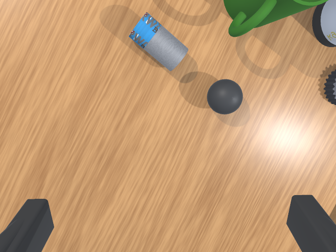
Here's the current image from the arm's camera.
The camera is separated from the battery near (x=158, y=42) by twenty-nine centimetres.
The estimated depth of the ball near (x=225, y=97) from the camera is thirty centimetres.
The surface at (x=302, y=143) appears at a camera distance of thirty-nine centimetres.
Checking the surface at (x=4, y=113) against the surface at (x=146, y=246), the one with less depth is the surface at (x=4, y=113).
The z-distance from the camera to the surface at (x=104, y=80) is thirty-one centimetres.
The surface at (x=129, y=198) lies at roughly thirty-four centimetres from the camera.
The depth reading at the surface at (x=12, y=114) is thirty centimetres.
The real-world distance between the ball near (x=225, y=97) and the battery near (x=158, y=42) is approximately ten centimetres.
